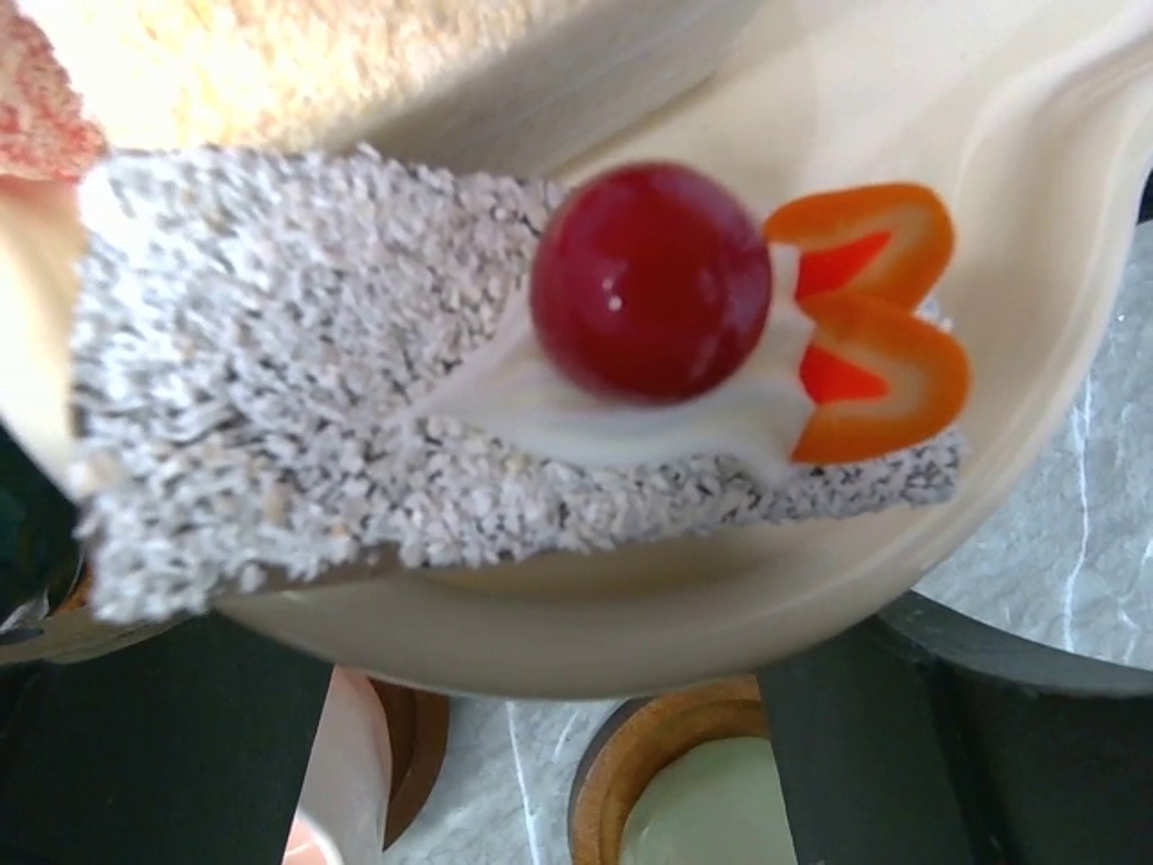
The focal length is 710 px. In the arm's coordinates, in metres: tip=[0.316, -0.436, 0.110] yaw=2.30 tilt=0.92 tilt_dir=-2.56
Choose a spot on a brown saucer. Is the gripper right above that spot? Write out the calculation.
Brown saucer: pixel (645, 734)
Spot straight below the gripper: (546, 520)
Gap right in the picture ≈ 0.046 m
Gap up in the picture ≈ -0.079 m
Picture right, in the arm's axes = (cos(yaw), sin(yaw)) = (cos(2.30), sin(2.30)) = (-0.666, 0.746)
Picture up, in the arm's axes = (-sin(yaw), cos(yaw)) = (-0.746, -0.666)
Move = gap right × picture right + gap up × picture up = 0.046 × (-0.666, 0.746) + (-0.079) × (-0.746, -0.666) = (0.028, 0.087) m
Target = tip + move = (0.316, -0.436) + (0.028, 0.087) = (0.344, -0.349) m
Distance to move = √(0.028² + 0.087²) = 0.091 m
Lined up (within 0.02 m)? 0.091 ≥ 0.02, so no
